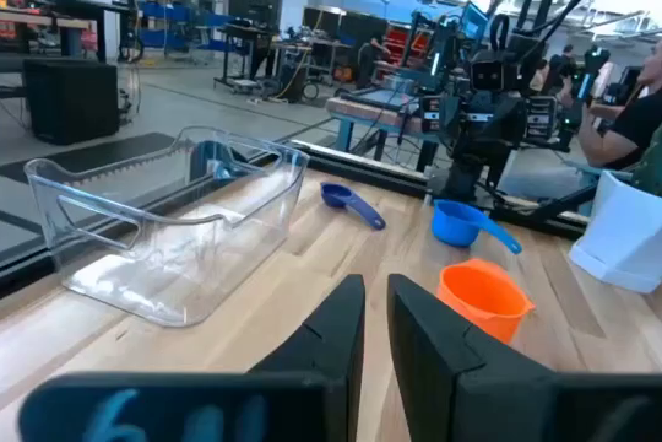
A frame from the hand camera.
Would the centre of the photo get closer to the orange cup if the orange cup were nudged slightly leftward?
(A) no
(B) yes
(B)
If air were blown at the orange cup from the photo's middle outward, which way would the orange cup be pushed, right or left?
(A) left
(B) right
(B)
